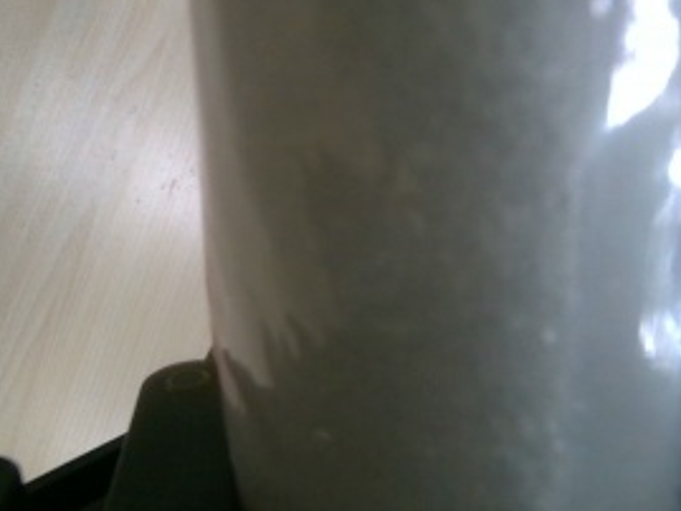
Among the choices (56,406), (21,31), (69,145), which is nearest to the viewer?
(21,31)

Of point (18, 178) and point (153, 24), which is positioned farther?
point (153, 24)

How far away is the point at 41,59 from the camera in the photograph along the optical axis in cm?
20.7

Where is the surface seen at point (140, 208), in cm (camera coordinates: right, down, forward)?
(-11.2, -2.6, 31.5)

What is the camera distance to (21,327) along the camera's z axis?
24.7cm

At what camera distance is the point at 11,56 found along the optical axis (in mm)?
193

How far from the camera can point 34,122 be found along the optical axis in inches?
8.41

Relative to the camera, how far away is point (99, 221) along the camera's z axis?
0.921ft

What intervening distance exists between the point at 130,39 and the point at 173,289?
0.561ft

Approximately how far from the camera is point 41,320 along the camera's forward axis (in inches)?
10.18

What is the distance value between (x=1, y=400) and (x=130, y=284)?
97mm

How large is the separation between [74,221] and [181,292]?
0.424 ft

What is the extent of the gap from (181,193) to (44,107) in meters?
0.139

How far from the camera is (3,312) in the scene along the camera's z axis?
0.759 ft

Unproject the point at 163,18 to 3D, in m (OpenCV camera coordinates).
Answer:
(-0.088, -0.118, 0.277)

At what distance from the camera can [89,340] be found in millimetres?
308

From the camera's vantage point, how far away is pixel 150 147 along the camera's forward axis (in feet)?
0.997

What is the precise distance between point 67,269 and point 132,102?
8.7 centimetres

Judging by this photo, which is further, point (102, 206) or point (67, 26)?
point (102, 206)

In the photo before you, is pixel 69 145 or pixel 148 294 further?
pixel 148 294

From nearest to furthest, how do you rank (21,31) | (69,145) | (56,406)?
(21,31)
(69,145)
(56,406)

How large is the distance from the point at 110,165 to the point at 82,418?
0.500 feet

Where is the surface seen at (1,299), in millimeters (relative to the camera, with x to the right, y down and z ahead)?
(-137, 18, 228)
